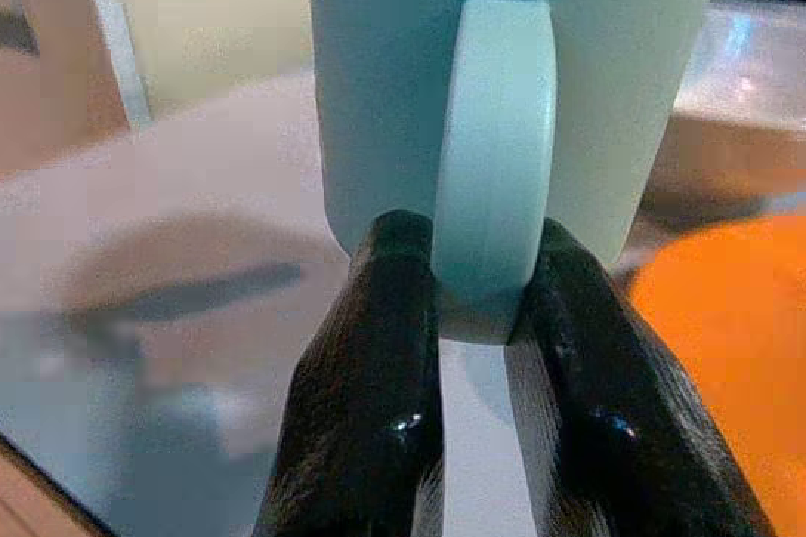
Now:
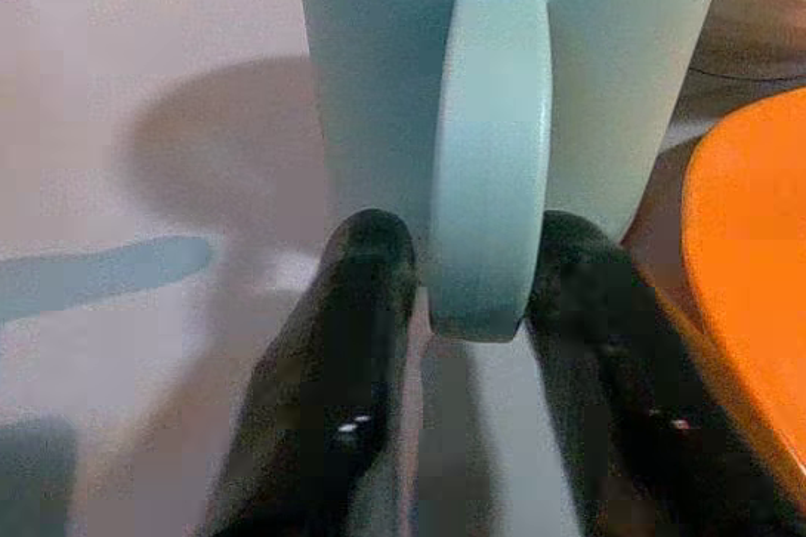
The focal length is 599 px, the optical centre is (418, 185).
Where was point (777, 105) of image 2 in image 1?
[697, 240]
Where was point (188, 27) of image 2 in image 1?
[270, 168]
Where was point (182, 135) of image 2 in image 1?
[275, 251]
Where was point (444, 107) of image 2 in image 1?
moved
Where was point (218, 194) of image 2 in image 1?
[304, 294]
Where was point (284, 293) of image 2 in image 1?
hidden
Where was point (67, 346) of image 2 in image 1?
[212, 393]
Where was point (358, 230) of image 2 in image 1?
on the gripper
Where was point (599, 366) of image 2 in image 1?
on the gripper
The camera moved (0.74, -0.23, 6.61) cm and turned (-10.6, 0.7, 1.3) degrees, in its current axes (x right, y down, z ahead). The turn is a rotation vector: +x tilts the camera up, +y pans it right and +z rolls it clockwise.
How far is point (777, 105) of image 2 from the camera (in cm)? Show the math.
Match in image 1: (697, 240)
Lens distortion: small
With the camera's turn undone = (697, 240) rotated by (10.6, -0.7, -1.3) degrees = (688, 123)
Parallax in x = 688 − 777 = -89 px
Pixels from centre = 688 − 418 = 270 px
Depth = (focal length × move right − pixels from centre × move ahead) ÷ parallax = (599 × 0.74 − 270 × 6.61) ÷ (-89) = (443.26 − 1784.7) ÷ (-89) = -1341.44 ÷ (-89) = 15.1 cm
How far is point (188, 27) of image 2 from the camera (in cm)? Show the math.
Match in image 1: (270, 168)
Lens distortion: small
With the camera's turn undone = (270, 168) rotated by (10.6, -0.7, -1.3) degrees = (257, 59)
Parallax in x = 257 − 188 = 69 px
Pixels from centre = 257 − 418 = -161 px
Depth = (focal length × move right − pixels from centre × move ahead) ÷ parallax = (599 × 0.74 − (-161) × 6.61) ÷ 69 = (443.26 − (-1064.21)) ÷ 69 = 1507.47 ÷ 69 = 21.8 cm
